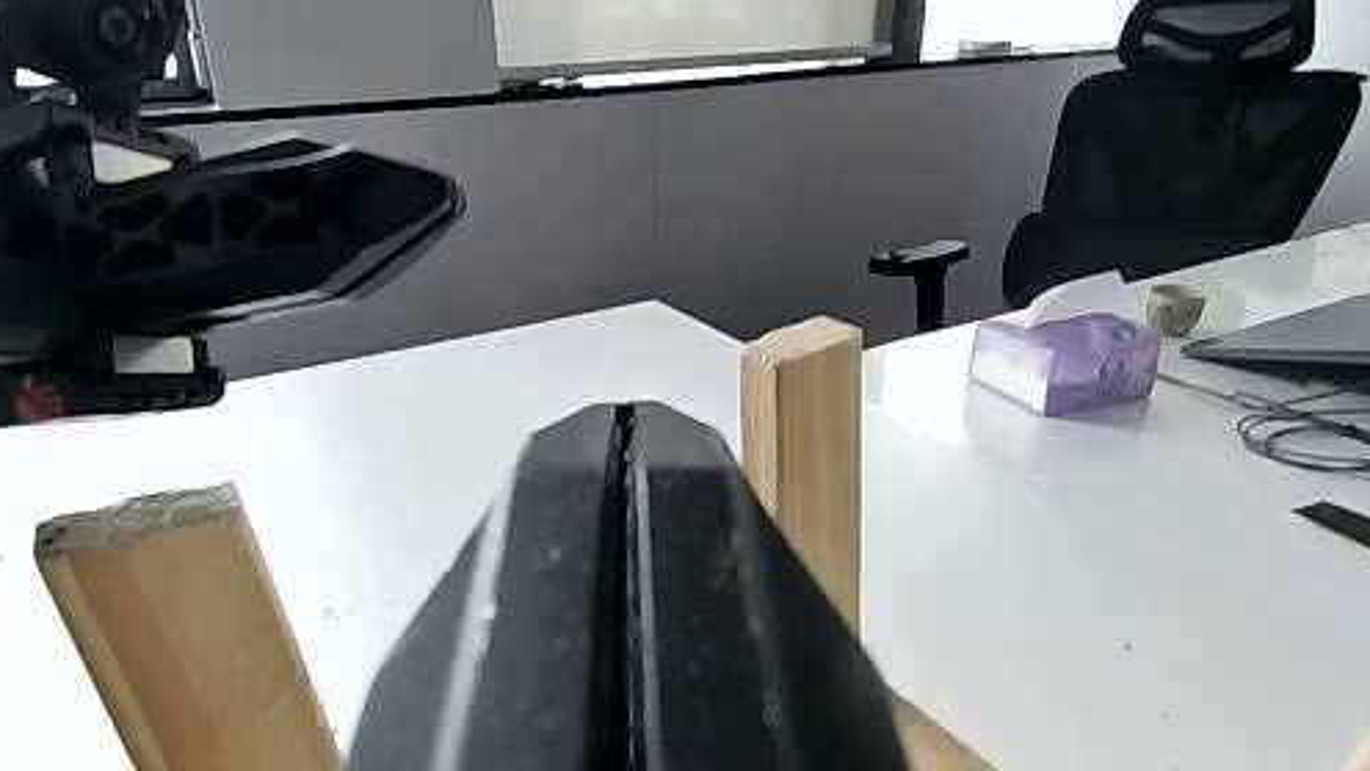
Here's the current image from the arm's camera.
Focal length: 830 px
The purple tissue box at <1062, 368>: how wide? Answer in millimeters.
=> 78 millimeters.
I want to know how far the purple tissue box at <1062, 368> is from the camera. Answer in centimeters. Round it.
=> 70 centimeters.
